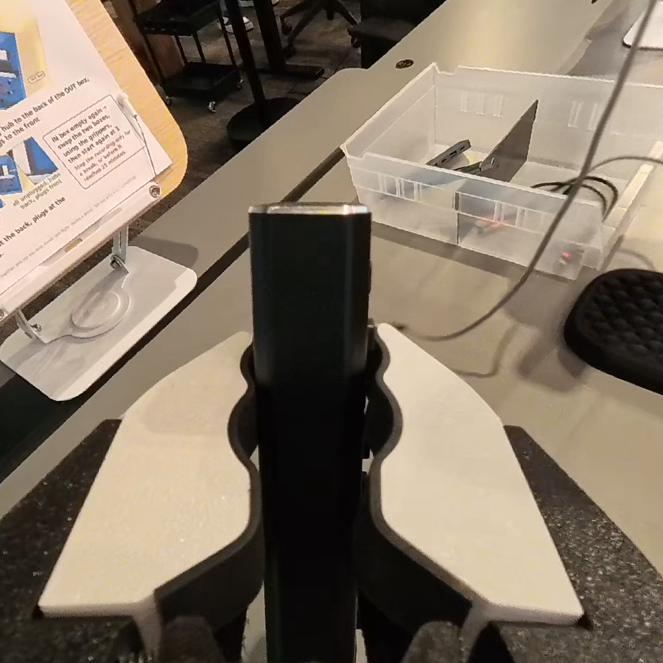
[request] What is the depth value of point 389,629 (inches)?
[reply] approx. 12 in
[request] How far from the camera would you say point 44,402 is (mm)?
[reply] approx. 523 mm
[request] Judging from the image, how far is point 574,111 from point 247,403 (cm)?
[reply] approx. 64 cm
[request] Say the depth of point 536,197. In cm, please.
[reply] approx. 46 cm
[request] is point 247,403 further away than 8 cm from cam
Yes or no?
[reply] yes
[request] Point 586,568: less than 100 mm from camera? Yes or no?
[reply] yes
